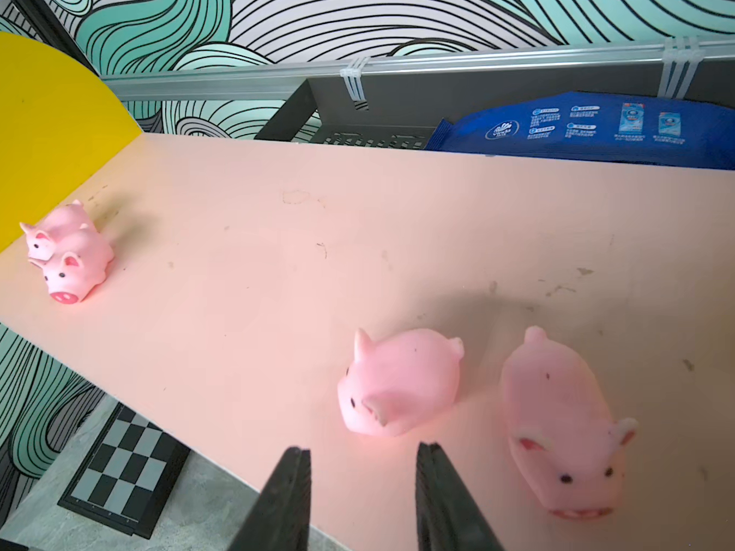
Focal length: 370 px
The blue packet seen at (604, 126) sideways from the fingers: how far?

That's 17.7 cm to the right.

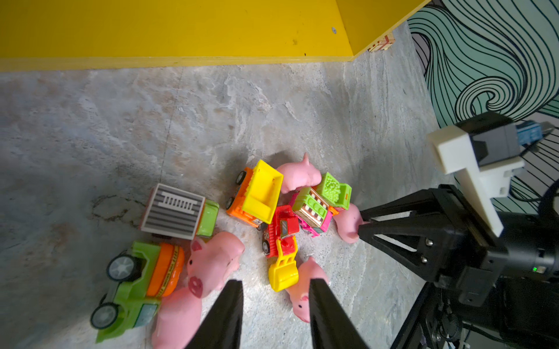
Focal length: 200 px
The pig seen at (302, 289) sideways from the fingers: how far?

That's 2.3 cm to the right.

